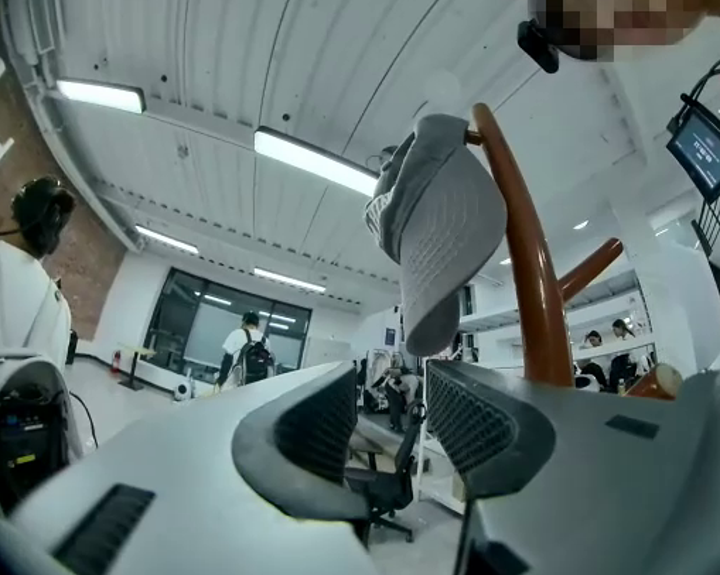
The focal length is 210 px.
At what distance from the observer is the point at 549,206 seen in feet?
5.10

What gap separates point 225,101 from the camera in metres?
1.15

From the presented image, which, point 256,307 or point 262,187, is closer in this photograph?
point 262,187

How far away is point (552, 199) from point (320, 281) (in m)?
3.94

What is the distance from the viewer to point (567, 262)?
339.8cm

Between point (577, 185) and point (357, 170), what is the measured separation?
2017 mm

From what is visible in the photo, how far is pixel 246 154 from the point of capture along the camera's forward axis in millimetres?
1639

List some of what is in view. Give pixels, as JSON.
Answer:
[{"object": "cap", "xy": [434, 218]}]

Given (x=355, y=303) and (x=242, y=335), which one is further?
(x=355, y=303)

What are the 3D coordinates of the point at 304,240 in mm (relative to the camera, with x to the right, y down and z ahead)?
(-773, -634, 2909)

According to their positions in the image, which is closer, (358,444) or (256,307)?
(358,444)

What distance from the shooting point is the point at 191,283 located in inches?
169.39

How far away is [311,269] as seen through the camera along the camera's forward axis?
3.52 meters

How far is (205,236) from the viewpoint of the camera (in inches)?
114.51

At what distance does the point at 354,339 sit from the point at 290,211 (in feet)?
12.00

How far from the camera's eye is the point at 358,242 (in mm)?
2769

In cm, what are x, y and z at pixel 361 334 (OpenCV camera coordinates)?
(2.4, 116.3, 532.8)

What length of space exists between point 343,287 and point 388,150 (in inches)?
138.17
